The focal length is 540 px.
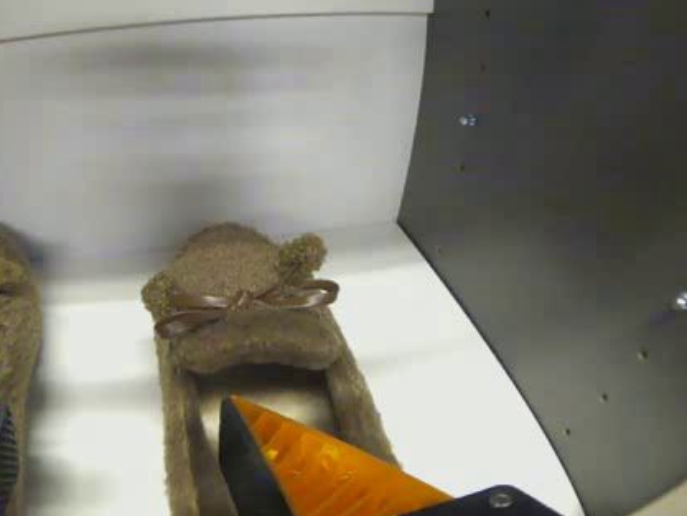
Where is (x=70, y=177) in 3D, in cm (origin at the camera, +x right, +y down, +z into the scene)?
(-14.5, -4.9, 25.8)

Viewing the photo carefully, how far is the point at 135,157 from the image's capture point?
0.872ft

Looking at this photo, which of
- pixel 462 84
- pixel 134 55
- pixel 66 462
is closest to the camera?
pixel 66 462

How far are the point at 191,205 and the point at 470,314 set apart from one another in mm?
175

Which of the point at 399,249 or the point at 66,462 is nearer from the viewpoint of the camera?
the point at 66,462

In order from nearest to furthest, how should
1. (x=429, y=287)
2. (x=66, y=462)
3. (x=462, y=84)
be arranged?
1. (x=66, y=462)
2. (x=462, y=84)
3. (x=429, y=287)

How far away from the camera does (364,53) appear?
0.908 ft

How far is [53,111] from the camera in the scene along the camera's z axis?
230 millimetres

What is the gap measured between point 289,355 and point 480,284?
0.474 ft

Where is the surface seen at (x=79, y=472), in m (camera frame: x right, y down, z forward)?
(-0.097, 0.106, 0.189)

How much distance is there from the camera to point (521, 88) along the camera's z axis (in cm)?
22.9

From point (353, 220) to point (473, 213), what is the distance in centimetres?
9.4

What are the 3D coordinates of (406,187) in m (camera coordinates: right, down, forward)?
(0.042, -0.050, 0.353)

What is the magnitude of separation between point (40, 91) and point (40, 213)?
0.085 metres

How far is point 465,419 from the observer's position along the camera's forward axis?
0.245m

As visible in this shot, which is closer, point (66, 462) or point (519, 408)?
point (66, 462)

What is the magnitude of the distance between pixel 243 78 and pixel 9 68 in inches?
4.71

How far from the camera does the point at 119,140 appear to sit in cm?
25.6

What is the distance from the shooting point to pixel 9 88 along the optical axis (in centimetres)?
21.2

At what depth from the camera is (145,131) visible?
258 mm

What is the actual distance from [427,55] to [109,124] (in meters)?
0.186

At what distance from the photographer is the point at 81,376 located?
9.20 inches

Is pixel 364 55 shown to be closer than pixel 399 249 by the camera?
Yes
